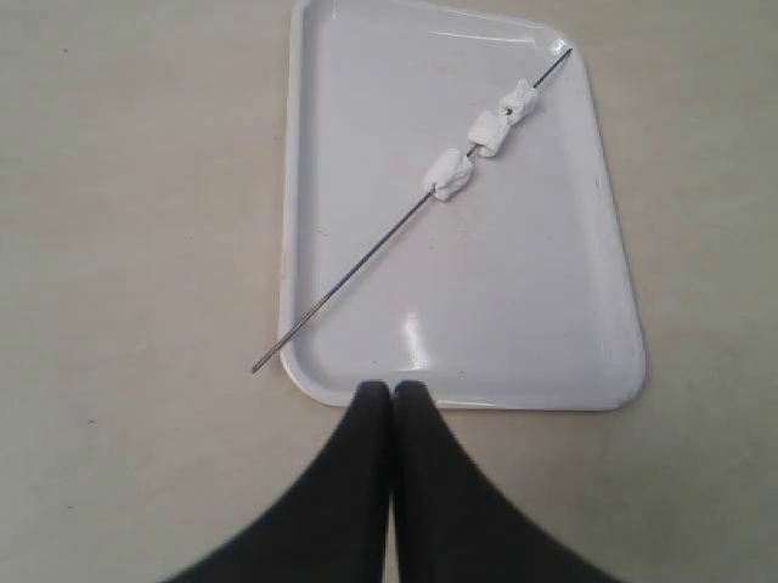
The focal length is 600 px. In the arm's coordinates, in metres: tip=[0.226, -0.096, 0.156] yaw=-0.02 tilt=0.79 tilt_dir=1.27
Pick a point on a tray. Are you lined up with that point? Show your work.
Tray: at (511, 316)
Going straight down, the gripper lands at: (289, 471)
Offset right in the picture ≈ 0.115 m
Offset up in the picture ≈ 0.083 m
Picture right, in the arm's axes = (cos(yaw), sin(yaw)) = (cos(-0.02), sin(-0.02)) = (1.000, -0.020)
Picture up, in the arm's axes = (-sin(yaw), cos(yaw)) = (0.020, 1.000)
Move = offset right * picture right + offset up * picture up = 0.115 * (1.000, -0.020) + 0.083 * (0.020, 1.000) = (0.117, 0.081) m
Goal = tip + move = (0.226, -0.096) + (0.117, 0.081) = (0.343, -0.015) m
Length of the move = sqrt(0.117^2 + 0.081^2) = 0.142 m
Lined up (within 0.02 m)? 0.142 >= 0.02, so no
